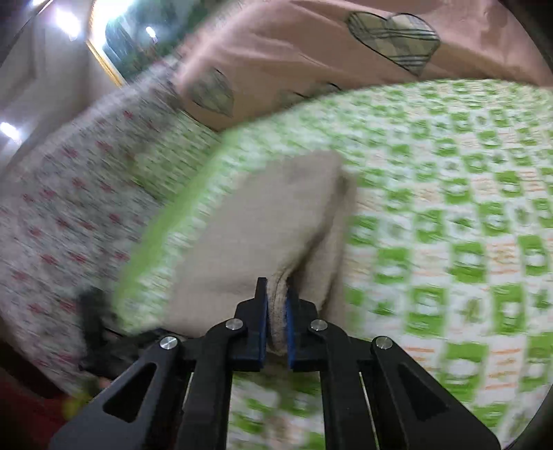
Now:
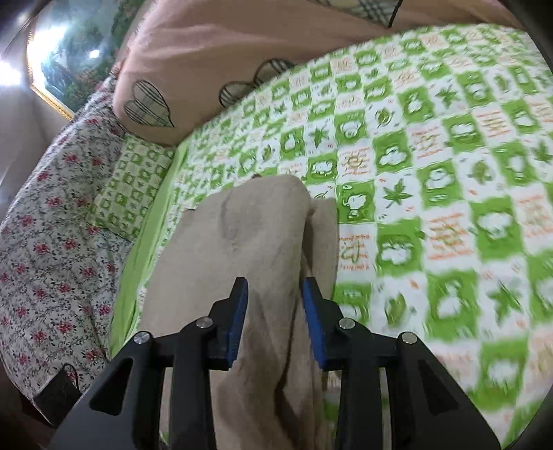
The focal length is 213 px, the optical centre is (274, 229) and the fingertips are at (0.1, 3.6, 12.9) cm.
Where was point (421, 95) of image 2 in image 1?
[424, 124]
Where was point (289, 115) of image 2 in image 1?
[336, 125]
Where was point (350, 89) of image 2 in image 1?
[381, 115]
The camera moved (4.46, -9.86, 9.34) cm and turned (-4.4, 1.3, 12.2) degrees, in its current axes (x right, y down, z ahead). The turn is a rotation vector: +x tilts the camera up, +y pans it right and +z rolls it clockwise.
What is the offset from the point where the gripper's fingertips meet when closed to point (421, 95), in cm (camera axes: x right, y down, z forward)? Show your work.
Match in image 1: (424, 124)
Lens distortion: too large to triangulate
Estimated depth ≈ 15.0 cm
Right of the camera ≈ 15.5 cm
Down from the camera ≈ -14.0 cm
Offset = (right, down, depth) - fingertips = (15.5, -14.0, 15.0) - (0.1, 3.6, 12.9) = (15.4, -17.6, 2.1) cm
Between the fingers? no
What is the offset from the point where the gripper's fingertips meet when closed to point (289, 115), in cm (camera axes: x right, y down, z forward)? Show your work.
Match in image 1: (336, 125)
Lens distortion: too large to triangulate
Estimated depth ≈ 28.5 cm
Right of the camera ≈ 2.3 cm
Down from the camera ≈ -16.9 cm
Offset = (right, down, depth) - fingertips = (2.3, -16.9, 28.5) - (0.1, 3.6, 12.9) = (2.2, -20.5, 15.6) cm
Between the fingers? no
